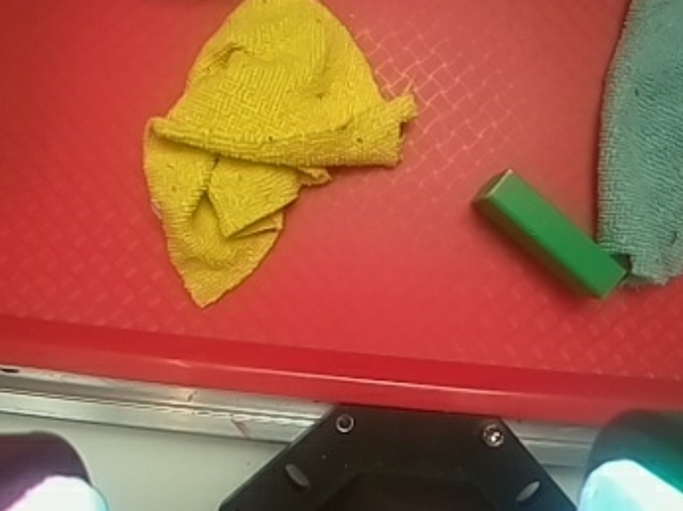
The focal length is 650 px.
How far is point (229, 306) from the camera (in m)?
0.285
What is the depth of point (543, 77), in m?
0.283
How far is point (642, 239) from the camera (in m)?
0.265
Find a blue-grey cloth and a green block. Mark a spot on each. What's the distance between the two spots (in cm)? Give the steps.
Blue-grey cloth: at (682, 115), depth: about 26.7 cm
Green block: at (547, 233), depth: about 25.3 cm
Difference in the image plane: about 8.0 cm
Depth difference = 26.7 - 25.3 = 1.4 cm
Straight-line distance = sqrt(difference in the image plane^2 + depth difference^2) = sqrt(8.0^2 + 1.4^2) = 8.1 cm
